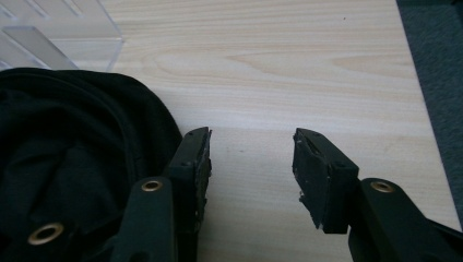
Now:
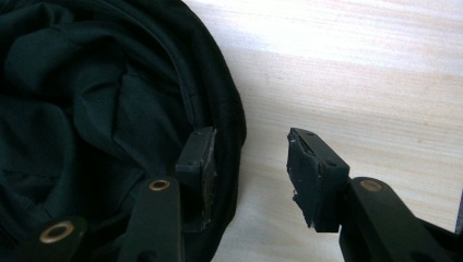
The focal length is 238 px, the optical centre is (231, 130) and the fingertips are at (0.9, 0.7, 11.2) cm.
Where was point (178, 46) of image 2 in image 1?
[128, 113]
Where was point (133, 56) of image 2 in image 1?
[84, 131]
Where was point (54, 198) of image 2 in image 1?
out of view
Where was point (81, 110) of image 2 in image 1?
[2, 184]
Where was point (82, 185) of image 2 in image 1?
out of view
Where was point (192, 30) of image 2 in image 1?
[146, 100]
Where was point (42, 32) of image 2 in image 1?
out of view
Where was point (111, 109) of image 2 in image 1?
[41, 183]
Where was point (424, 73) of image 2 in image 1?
[378, 136]
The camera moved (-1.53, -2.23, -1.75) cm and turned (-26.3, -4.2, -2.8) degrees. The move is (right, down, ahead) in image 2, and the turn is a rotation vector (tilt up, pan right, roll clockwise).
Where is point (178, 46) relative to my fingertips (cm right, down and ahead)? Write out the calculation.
In image 1: (128, 113)
Lens distortion: small
With the camera's turn undone = (128, 113) rotated by (26.3, 4.2, 2.8) degrees = (138, -13)
Parallax in y = -13 - 46 = -59 px
Pixels from centre = -13 - 130 = -143 px
Depth = (focal length * move down - pixels from centre * move ahead) / parallax = (238 * (-2.23) - (-143) * (-1.75)) / (-59) = (-530.74 - 250.25) / (-59) = -780.99 / (-59) = 13.2 cm
Right of the camera = (x - centre x) * depth / focal length = (178 - 231) * 13.2 / 238 = -2.9 cm
Down from the camera = (y - centre y) * depth / focal length = (46 - 130) * 13.2 / 238 = -4.7 cm
From the fingertips = (right, down, depth) - fingertips = (-2.9, -4.7, 13.2) - (0.9, 0.7, 11.2) = (-3.8, -5.4, 2.0) cm
Between the fingers? no
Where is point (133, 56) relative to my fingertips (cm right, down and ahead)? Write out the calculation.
In image 1: (84, 131)
Lens distortion: small
With the camera's turn undone = (84, 131) rotated by (26.3, 4.2, 2.8) degrees = (95, 8)
Parallax in y = 8 - 56 = -48 px
Pixels from centre = 8 - 130 = -122 px
Depth = (focal length * move down - pixels from centre * move ahead) / parallax = (238 * (-2.23) - (-122) * (-1.75)) / (-48) = (-530.74 - 213.5) / (-48) = -744.24 / (-48) = 15.5 cm
Right of the camera = (x - centre x) * depth / focal length = (133 - 231) * 15.5 / 238 = -6.4 cm
Down from the camera = (y - centre y) * depth / focal length = (56 - 130) * 15.5 / 238 = -4.8 cm
From the fingertips = (right, down, depth) - fingertips = (-6.4, -4.8, 15.5) - (0.9, 0.7, 11.2) = (-7.3, -5.5, 4.3) cm
Between the fingers? no
